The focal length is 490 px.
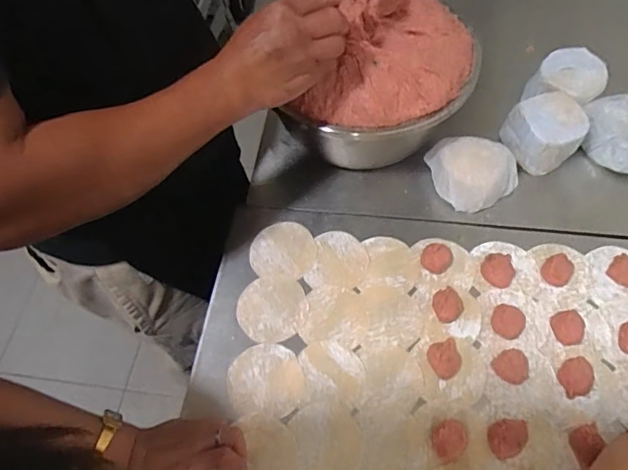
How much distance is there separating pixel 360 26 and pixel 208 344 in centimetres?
41.1

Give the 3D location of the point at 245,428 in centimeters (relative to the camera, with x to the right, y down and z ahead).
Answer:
(-7.2, 20.4, 51.5)

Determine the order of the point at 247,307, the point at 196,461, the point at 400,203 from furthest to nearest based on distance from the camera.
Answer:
the point at 400,203 > the point at 247,307 > the point at 196,461

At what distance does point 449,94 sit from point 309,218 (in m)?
0.230

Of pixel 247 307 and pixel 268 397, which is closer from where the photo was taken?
pixel 268 397

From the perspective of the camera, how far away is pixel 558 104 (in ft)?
2.044

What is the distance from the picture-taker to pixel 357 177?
664 mm

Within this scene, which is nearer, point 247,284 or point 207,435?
point 207,435

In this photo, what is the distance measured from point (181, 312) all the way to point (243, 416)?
0.272 metres

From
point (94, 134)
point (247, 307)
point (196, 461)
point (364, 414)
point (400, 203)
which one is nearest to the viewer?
point (94, 134)

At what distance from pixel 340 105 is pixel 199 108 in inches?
6.48

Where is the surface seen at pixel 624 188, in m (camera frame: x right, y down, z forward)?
(0.409, -0.062, 0.643)

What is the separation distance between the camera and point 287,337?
56.0cm

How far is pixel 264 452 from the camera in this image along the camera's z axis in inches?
19.74

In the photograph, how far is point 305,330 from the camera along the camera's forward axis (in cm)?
56.4

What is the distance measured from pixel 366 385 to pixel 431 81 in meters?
0.346

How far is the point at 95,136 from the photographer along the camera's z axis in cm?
41.1

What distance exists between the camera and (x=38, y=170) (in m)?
0.378

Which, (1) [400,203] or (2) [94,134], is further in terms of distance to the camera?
(1) [400,203]

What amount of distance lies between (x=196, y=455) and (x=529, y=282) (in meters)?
0.410

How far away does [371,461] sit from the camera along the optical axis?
1.610ft

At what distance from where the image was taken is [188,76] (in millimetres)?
460

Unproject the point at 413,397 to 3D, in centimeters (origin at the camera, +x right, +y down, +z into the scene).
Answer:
(10.5, 17.3, 51.9)
